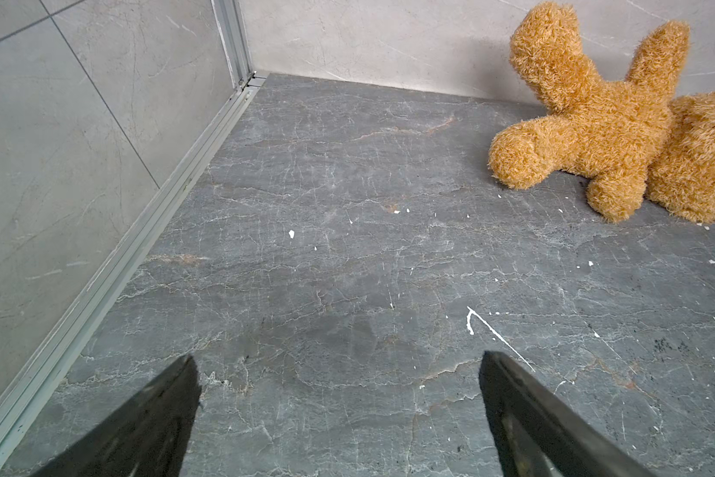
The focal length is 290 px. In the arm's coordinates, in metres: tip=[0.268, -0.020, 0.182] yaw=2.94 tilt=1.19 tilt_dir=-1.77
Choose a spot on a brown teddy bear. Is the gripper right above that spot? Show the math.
Brown teddy bear: pixel (600, 137)
Where the gripper would land: (339, 435)
Error right in the image ≈ 0.307 m
Error up in the image ≈ 0.264 m
Image right, in the arm's axes = (cos(yaw), sin(yaw)) = (cos(2.94), sin(2.94)) = (-0.980, 0.200)
Image up, in the arm's axes = (-sin(yaw), cos(yaw)) = (-0.200, -0.980)
Move = error right × image right + error up × image up = 0.307 × (-0.980, 0.200) + 0.264 × (-0.200, -0.980) = (-0.354, -0.197) m
Goal = tip + move = (0.268, -0.020) + (-0.354, -0.197) = (-0.086, -0.217) m
Length of the move = √((-0.354)² + (-0.197)²) = 0.405 m
Lined up (within 0.02 m)? 0.405 ≥ 0.02, so no
